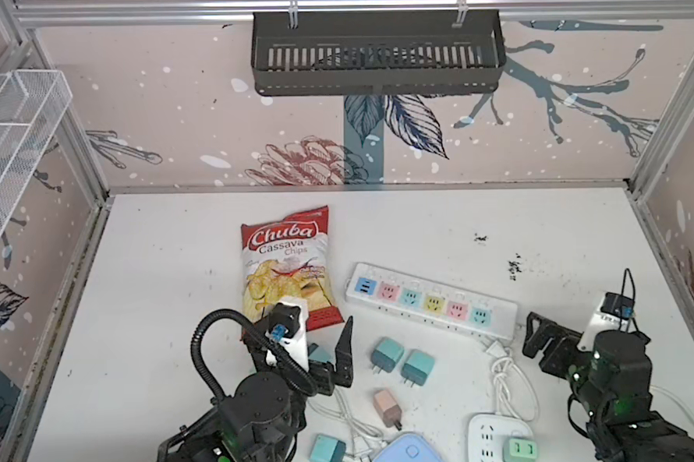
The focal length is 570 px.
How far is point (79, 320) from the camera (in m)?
1.036
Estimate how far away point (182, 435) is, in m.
0.637
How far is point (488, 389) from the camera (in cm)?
93.5
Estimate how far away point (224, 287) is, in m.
1.073
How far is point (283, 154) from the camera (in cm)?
122.1
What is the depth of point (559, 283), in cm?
107.6
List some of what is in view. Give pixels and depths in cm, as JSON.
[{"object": "white coiled cable", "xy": [363, 437], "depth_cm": 85.8}]
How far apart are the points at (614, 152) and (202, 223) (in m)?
0.888
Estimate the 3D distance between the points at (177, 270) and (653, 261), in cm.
92.9
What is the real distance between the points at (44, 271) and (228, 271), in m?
0.400
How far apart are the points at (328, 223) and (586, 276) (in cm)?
50.8
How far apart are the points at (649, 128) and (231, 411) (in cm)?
103.1
